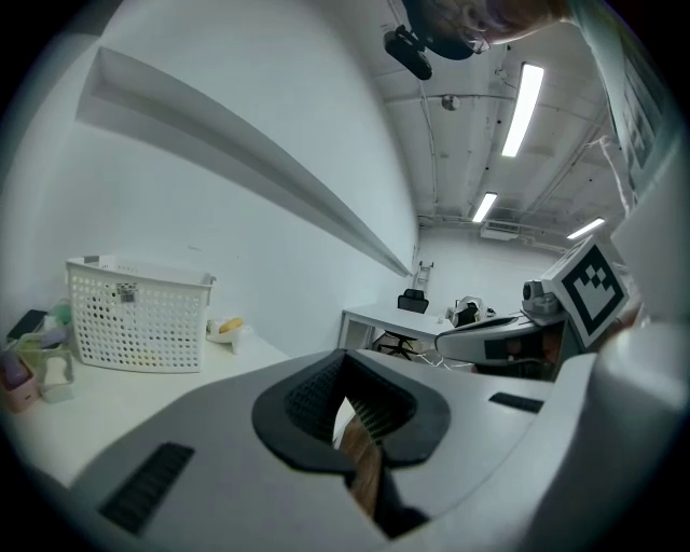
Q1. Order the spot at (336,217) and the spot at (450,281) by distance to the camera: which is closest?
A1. spot at (336,217)

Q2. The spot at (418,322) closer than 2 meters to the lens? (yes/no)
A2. Yes.

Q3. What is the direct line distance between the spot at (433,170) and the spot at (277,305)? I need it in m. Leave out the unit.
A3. 3.00

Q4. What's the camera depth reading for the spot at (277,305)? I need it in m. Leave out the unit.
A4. 0.80

